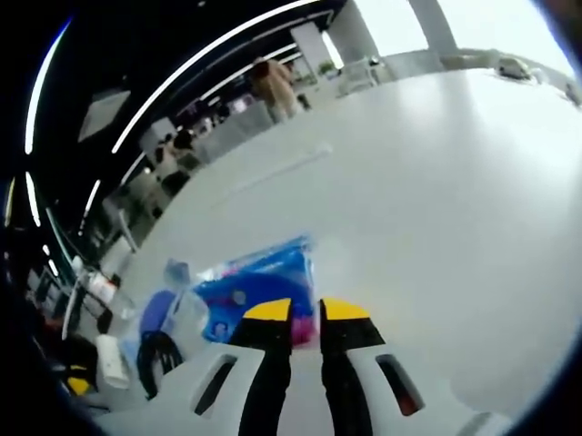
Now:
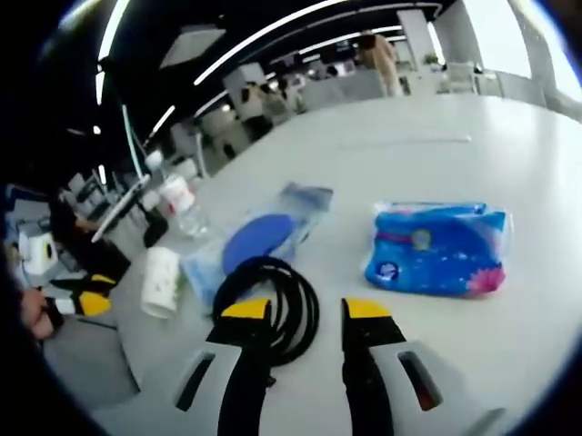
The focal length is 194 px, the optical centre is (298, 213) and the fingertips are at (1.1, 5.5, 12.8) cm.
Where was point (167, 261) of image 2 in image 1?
[109, 344]
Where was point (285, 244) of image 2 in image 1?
[167, 317]
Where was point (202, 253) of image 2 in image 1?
[130, 332]
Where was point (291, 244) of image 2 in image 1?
[169, 317]
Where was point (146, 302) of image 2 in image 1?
[106, 377]
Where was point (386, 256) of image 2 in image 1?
[216, 318]
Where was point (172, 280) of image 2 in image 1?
[116, 357]
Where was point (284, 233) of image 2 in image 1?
[166, 308]
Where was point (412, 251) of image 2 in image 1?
[235, 308]
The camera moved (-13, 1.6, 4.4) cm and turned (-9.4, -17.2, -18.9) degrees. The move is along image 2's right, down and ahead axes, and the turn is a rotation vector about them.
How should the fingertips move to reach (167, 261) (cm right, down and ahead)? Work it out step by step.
In image 1: (109, 344)
Lens distortion: too large to triangulate
Depth by eye ~ 20.6 cm
Right of the camera ~ -17.2 cm
Down from the camera ~ 6.3 cm
Offset = (right, down, depth) - fingertips = (-17.2, 6.3, 20.6) - (1.1, 5.5, 12.8) = (-18.3, 0.8, 7.8) cm
Between the fingers? no
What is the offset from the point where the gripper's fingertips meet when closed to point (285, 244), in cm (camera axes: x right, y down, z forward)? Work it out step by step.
In image 1: (167, 317)
Lens distortion: too large to triangulate
Depth by eye ~ 21.0 cm
Right of the camera = (x - centre x) * depth / focal length = (285 - 298) * 21.0 / 194 = -1.4 cm
Down from the camera = (y - centre y) * depth / focal length = (244 - 213) * 21.0 / 194 = 3.4 cm
Offset = (right, down, depth) - fingertips = (-1.4, 3.4, 21.0) - (1.1, 5.5, 12.8) = (-2.5, -2.1, 8.2) cm
Between the fingers? no
